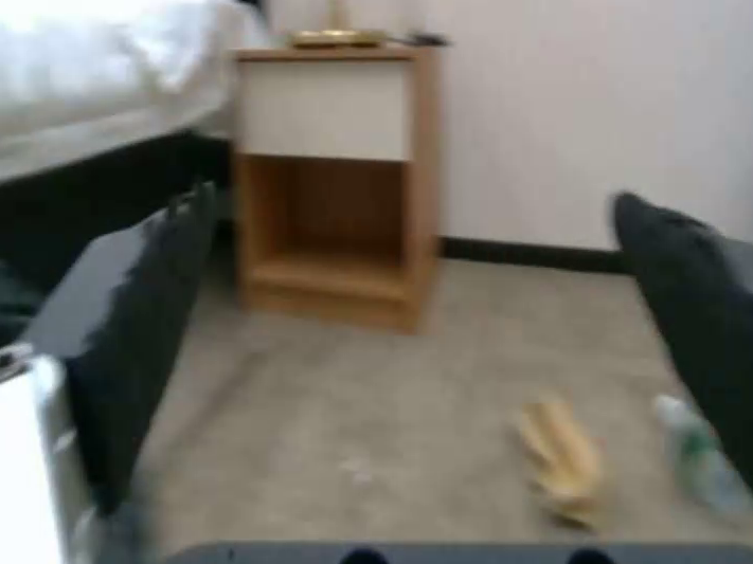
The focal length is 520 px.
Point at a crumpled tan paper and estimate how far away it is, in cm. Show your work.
Position in the image: (561, 460)
Endpoints: (530, 472), (602, 452)
Apparent size = sqrt((602 - 530)**2 + (472 - 452)**2) = 75 px
Real size ~ 10.5 cm
Distance from the camera = focal length * real size / apparent size = 520 * 10.5 / 75 = 72.8 cm
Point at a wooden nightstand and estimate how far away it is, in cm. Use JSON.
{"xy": [337, 178], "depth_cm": 138.2}
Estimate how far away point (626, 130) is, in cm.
125.1
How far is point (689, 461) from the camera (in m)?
0.684
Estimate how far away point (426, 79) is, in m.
1.083
